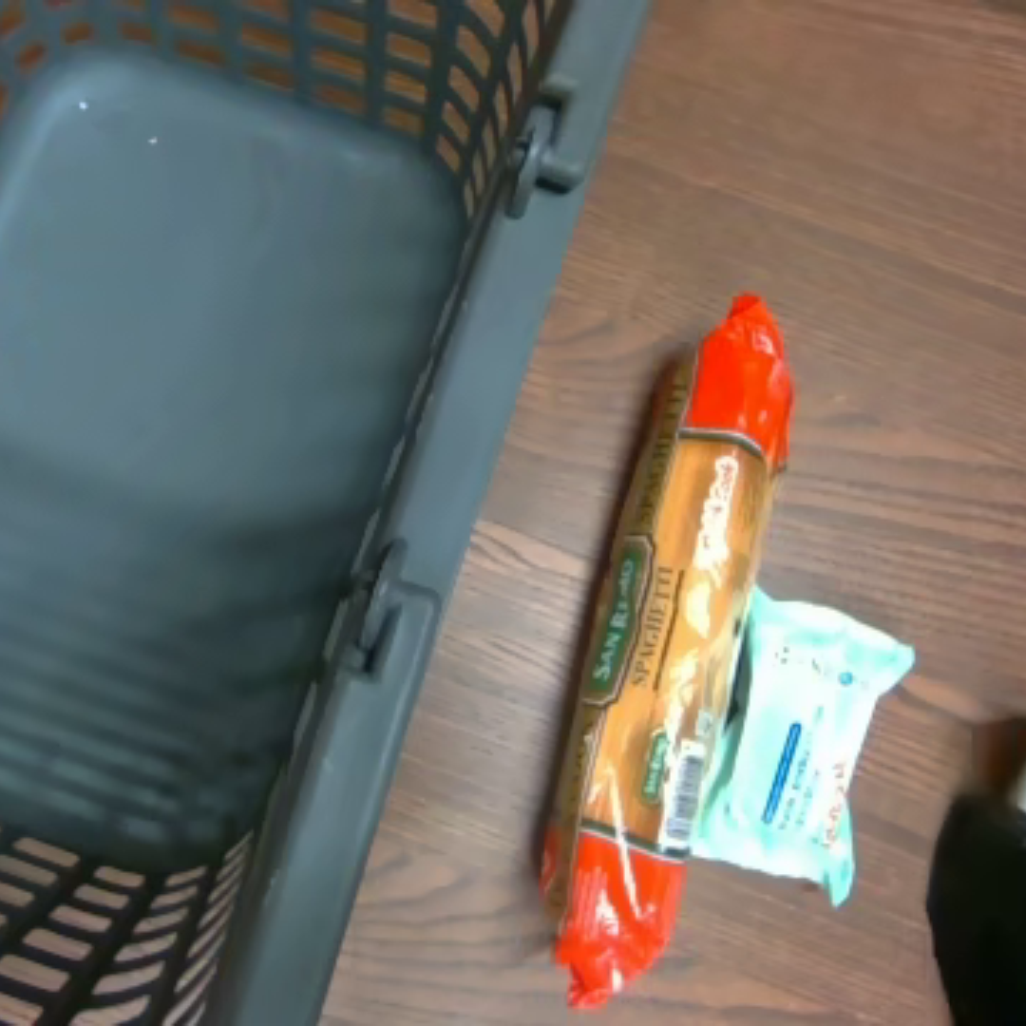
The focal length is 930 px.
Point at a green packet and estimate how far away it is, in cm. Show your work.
Pixel: (819, 665)
Endpoints: (767, 871), (837, 612)
Apparent size = √((837 − 767)² + (871 − 612)²) = 268 px
True size ≈ 12.2 cm
Depth = focal length × true size / apparent size = 930 × 12.2 / 268 = 42.3 cm
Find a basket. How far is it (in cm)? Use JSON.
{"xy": [35, 294], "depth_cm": 44.1}
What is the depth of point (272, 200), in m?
0.45
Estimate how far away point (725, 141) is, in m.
0.50
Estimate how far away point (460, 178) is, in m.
0.43
